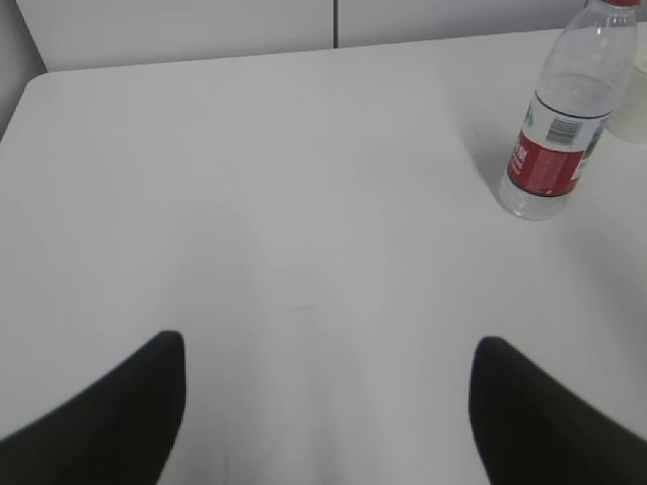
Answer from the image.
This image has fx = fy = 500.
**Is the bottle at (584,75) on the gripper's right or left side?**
right

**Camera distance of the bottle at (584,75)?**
36.4cm

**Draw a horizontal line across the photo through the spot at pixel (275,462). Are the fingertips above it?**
yes

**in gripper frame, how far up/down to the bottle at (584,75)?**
4.4cm up

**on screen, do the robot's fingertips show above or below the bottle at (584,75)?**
below

